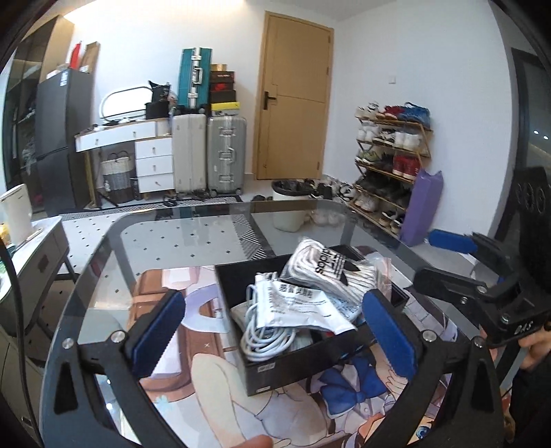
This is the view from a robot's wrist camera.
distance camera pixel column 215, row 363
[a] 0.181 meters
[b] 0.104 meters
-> [a] 0.181 meters
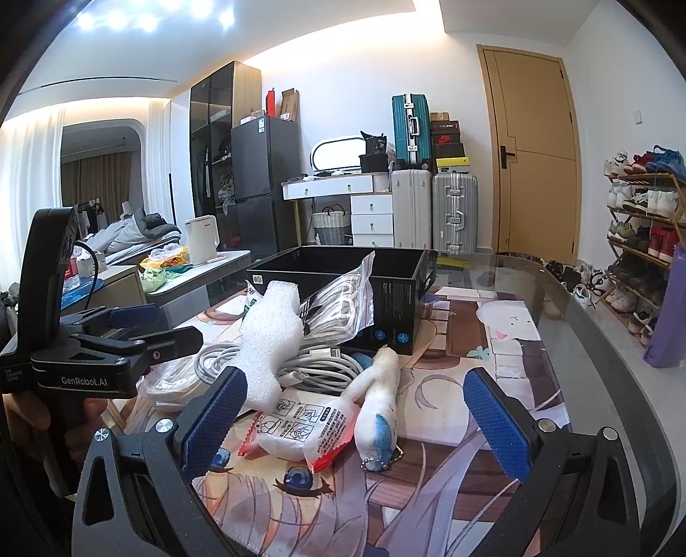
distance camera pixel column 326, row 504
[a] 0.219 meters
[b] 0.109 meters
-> [b] 0.109 meters
